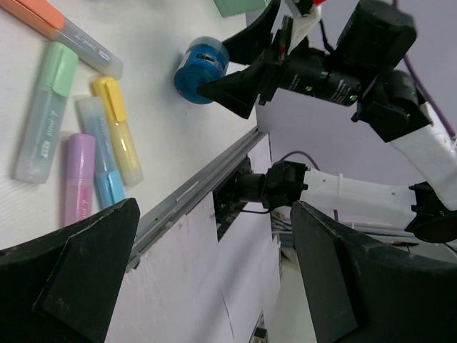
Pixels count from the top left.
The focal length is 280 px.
The separation between the fingertips and the orange highlighter measures 20.2 cm.
The separation between the fingertips and the blue jar measures 26.6 cm.
